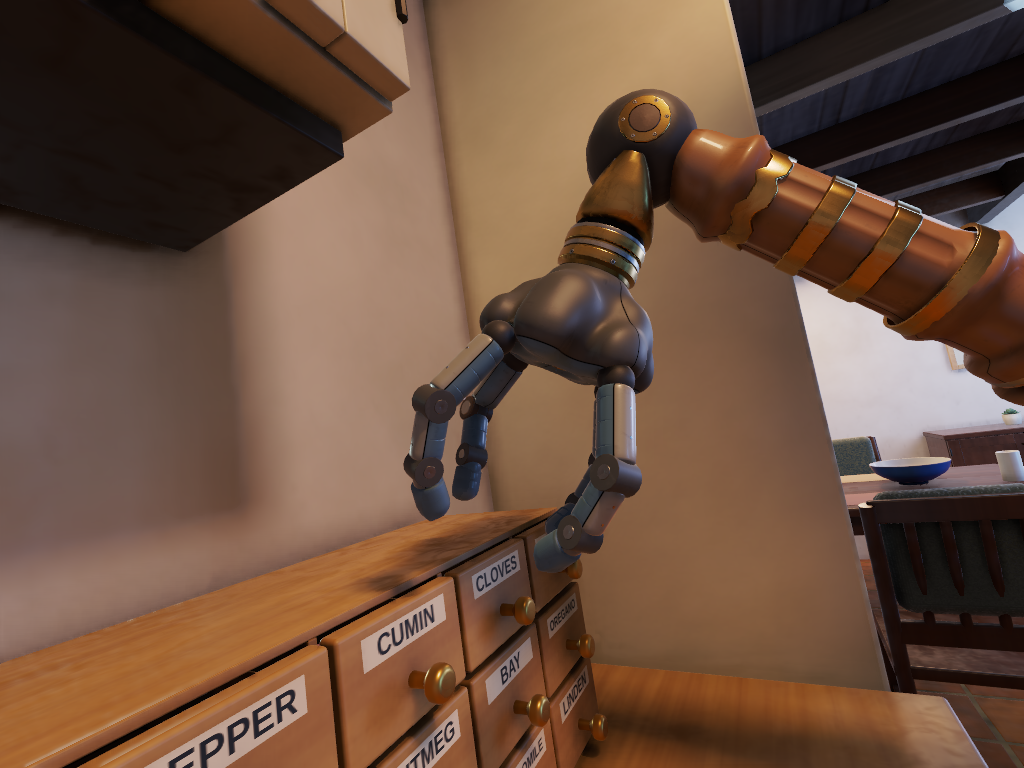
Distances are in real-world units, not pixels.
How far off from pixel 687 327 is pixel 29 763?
70.6 cm

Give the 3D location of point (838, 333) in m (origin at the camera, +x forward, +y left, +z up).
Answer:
(3.490, -2.462, 0.381)

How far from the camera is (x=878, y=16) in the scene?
55.93 inches

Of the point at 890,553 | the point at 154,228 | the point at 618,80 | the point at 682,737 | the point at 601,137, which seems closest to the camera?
the point at 601,137

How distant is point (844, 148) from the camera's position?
1994 mm

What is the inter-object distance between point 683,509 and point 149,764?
632mm

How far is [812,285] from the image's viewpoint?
358.2cm

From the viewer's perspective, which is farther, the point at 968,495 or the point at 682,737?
the point at 968,495

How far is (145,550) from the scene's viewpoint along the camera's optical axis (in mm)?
373

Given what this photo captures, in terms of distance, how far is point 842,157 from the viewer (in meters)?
1.997

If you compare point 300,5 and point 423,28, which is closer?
point 300,5

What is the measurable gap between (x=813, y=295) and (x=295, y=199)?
3.998 meters

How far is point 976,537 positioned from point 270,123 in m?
1.673

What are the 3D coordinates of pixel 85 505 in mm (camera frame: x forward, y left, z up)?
(346, 319, -91)

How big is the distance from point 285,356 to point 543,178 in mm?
533

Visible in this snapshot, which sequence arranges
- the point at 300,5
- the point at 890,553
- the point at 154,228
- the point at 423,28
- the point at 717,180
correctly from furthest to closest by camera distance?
1. the point at 890,553
2. the point at 423,28
3. the point at 154,228
4. the point at 717,180
5. the point at 300,5

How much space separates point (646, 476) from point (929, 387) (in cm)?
370.4

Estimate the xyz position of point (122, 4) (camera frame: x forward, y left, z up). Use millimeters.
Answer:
(215, 181, 177)

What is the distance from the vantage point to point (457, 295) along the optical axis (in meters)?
0.856

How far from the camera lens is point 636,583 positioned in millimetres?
701

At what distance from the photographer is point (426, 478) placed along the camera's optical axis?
285mm

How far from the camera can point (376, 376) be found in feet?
2.083

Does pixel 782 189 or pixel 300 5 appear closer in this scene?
pixel 300 5
